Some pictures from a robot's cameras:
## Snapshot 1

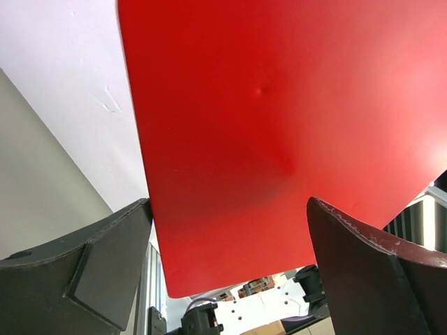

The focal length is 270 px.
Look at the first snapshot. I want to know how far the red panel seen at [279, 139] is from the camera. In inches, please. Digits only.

5.1

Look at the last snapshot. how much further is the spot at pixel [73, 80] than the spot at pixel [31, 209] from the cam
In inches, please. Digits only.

6.6

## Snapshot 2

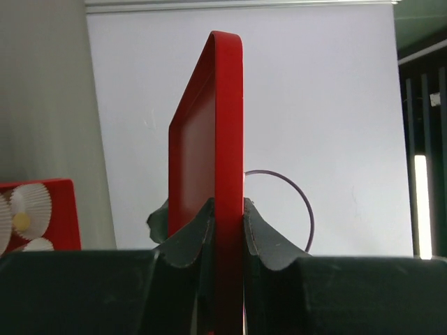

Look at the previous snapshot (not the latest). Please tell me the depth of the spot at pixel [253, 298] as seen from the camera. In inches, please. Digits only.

22.5

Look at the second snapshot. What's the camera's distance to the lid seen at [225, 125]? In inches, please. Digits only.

4.6

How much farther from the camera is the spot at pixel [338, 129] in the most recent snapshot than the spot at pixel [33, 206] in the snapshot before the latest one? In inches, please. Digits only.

17.1

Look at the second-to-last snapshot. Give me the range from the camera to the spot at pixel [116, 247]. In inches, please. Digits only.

4.0

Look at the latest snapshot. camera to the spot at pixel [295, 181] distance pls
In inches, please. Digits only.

33.3

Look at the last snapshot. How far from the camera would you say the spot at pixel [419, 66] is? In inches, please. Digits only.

88.0

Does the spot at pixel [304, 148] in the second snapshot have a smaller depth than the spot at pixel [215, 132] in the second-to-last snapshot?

No

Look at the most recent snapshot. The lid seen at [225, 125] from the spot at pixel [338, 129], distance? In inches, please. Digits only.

32.4

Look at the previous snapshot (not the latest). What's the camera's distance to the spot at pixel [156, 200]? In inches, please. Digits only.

5.2

